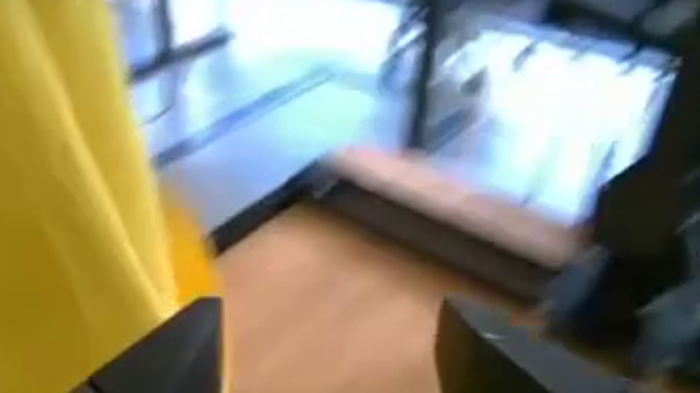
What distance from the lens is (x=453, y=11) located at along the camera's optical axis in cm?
226.1

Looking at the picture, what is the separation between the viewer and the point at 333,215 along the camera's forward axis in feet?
2.672

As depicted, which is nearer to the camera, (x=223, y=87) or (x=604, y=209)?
(x=604, y=209)

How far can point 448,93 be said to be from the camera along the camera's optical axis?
276.0cm

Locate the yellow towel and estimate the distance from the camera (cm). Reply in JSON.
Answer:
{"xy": [17, 173], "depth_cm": 13.3}

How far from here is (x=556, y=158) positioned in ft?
8.494

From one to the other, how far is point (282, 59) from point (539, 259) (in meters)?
2.751

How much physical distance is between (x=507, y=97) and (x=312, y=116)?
83.1 cm

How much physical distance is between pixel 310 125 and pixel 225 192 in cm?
59.8

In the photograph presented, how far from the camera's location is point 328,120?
284.5cm

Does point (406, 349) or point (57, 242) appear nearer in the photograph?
point (57, 242)

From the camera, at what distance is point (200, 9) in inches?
143.67

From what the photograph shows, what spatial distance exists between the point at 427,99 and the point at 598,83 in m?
1.054

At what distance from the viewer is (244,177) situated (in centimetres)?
244.2

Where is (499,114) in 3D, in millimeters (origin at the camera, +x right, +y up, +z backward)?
(591, 328, -2858)

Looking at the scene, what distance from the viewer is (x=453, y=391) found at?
0.305ft

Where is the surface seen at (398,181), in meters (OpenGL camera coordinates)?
(0.057, 0.018, -0.862)

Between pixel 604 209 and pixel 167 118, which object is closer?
pixel 604 209
